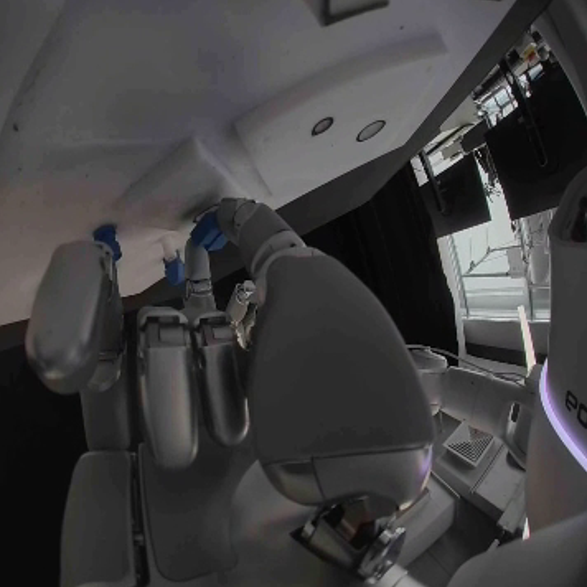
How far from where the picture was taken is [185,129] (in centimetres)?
6.9

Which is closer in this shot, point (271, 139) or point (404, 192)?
point (271, 139)

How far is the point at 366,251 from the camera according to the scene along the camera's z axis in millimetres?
1377

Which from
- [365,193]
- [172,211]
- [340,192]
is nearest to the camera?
[172,211]

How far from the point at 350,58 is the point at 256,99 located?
0.043 m

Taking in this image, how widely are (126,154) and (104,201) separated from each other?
0.029 m

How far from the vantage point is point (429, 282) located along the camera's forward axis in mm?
1356

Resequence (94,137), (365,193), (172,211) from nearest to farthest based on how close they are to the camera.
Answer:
(94,137), (172,211), (365,193)

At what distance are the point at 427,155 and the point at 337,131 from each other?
1.734 m

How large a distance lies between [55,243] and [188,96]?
0.310 ft

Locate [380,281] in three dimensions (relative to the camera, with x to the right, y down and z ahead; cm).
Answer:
(55.6, -6.0, 137.8)

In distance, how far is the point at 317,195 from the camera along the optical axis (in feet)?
0.934

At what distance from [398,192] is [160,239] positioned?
5.094 ft

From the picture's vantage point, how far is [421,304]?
136.9 centimetres

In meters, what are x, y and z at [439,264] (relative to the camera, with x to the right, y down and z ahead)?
(0.993, -0.146, 1.341)

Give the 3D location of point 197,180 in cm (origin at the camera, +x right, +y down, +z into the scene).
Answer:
(-4.5, -4.4, 9.4)

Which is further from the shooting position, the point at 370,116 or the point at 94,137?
the point at 370,116

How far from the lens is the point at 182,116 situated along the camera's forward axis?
6.2 cm

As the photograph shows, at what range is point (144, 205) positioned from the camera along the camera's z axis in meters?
0.085

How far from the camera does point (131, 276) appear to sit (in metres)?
0.188

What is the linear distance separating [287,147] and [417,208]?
1565mm

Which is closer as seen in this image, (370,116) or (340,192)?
(370,116)

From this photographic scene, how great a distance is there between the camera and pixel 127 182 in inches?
2.91
